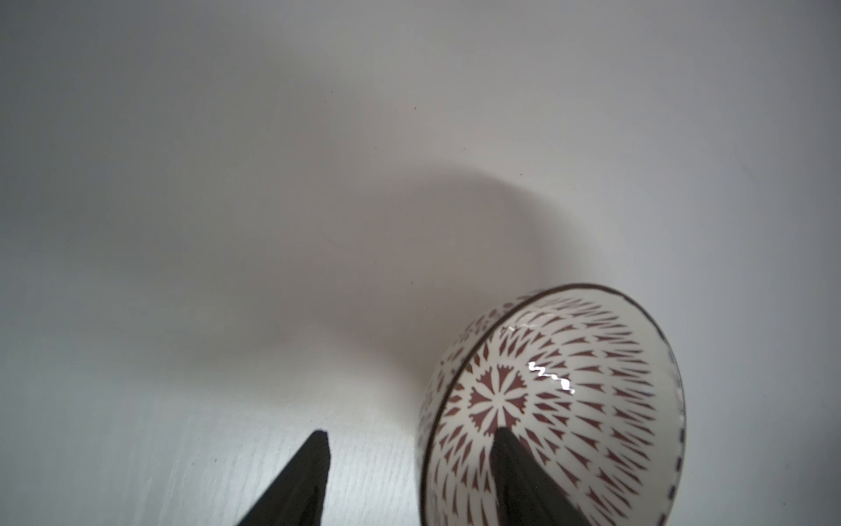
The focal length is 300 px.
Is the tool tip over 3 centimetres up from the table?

yes

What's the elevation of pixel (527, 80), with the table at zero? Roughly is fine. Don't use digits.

zero centimetres

